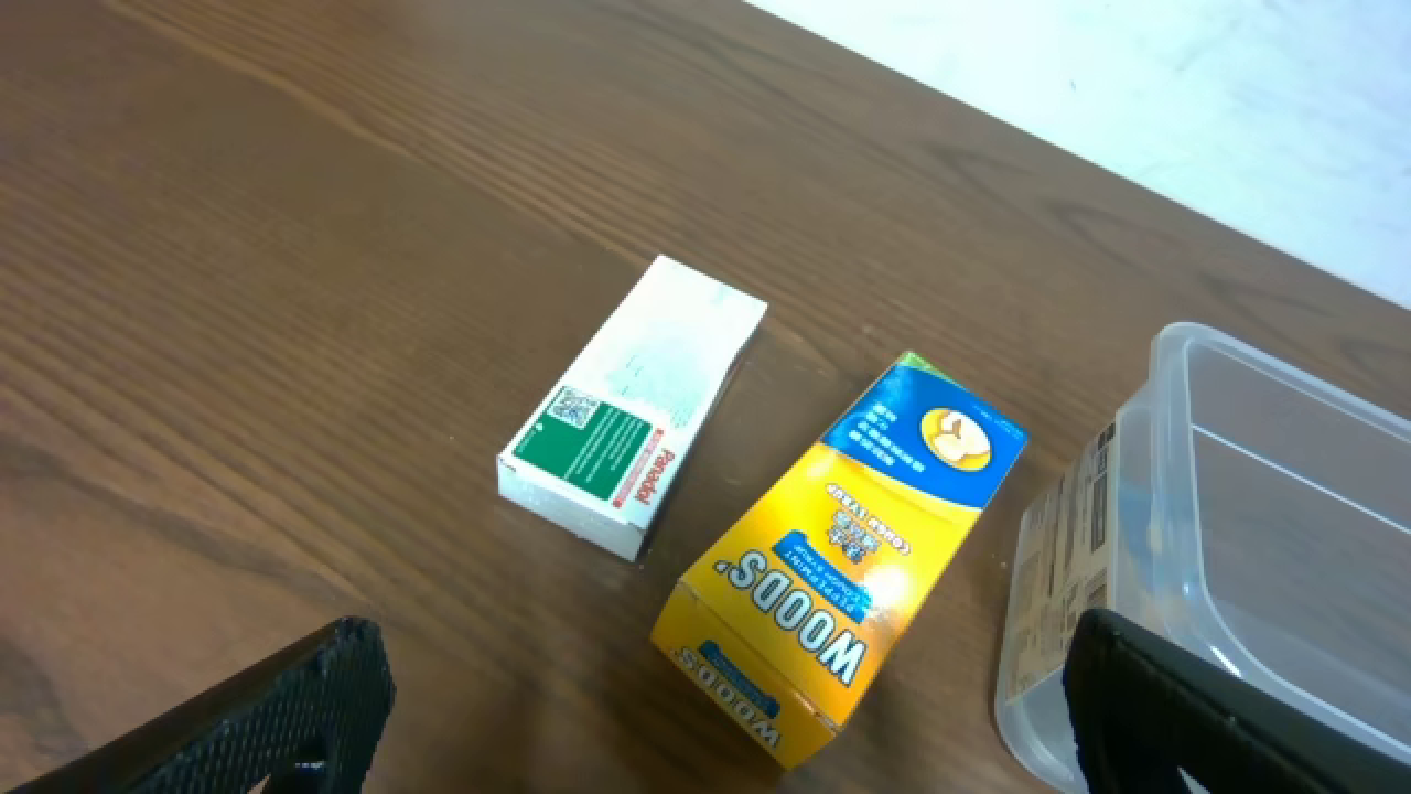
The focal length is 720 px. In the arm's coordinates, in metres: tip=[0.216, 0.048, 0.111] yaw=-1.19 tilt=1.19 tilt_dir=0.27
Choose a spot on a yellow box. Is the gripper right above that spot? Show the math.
Yellow box: pixel (841, 559)
Spot straight below the gripper: below the picture
Gap right in the picture ≈ 0.063 m
Gap up in the picture ≈ 0.066 m
Picture right, in the arm's axes = (cos(yaw), sin(yaw)) = (cos(-1.19), sin(-1.19)) = (0.372, -0.928)
Picture up, in the arm's axes = (-sin(yaw), cos(yaw)) = (0.928, 0.372)
Move = gap right * picture right + gap up * picture up = 0.063 * (0.372, -0.928) + 0.066 * (0.928, 0.372) = (0.085, -0.034) m
New position = tip + move = (0.216, 0.048) + (0.085, -0.034) = (0.301, 0.014) m
Distance to move = sqrt(0.085^2 + (-0.034)^2) = 0.092 m
Lined up (within 0.02 m)? 0.092 >= 0.02, so no
